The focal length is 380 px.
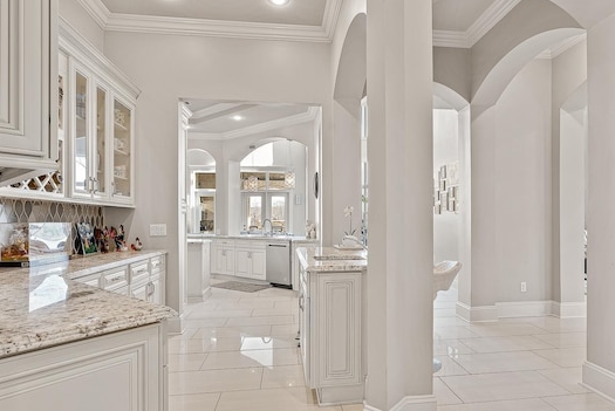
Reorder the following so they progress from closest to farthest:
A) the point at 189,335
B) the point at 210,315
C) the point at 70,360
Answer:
the point at 70,360 → the point at 189,335 → the point at 210,315

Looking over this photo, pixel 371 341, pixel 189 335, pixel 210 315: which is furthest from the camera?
pixel 210 315

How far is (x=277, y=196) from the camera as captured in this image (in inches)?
313

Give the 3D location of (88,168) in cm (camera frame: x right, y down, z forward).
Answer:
(-180, -30, 326)

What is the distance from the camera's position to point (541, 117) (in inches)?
172

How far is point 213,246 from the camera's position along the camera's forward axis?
765 centimetres

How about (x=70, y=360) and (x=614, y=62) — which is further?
(x=614, y=62)

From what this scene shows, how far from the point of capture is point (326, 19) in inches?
153

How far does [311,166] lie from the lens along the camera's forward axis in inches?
282

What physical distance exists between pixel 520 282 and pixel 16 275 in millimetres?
4671

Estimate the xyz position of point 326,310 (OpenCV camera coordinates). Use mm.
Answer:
(120, 658, 2308)

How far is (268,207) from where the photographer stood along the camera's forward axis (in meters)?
7.94

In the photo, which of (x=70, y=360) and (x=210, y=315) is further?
(x=210, y=315)

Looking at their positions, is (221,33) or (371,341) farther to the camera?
(221,33)

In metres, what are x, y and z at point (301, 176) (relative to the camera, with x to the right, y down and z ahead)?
(-0.11, -0.60, 7.84)

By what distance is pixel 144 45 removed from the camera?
13.5 ft

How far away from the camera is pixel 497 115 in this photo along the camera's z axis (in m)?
4.35

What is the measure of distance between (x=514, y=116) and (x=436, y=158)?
7.75 ft

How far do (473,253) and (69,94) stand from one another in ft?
13.4

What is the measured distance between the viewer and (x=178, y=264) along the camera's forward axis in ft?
13.3

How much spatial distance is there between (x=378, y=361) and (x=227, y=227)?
6163 millimetres

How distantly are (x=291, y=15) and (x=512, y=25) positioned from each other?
7.09ft

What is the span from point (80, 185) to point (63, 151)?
295mm
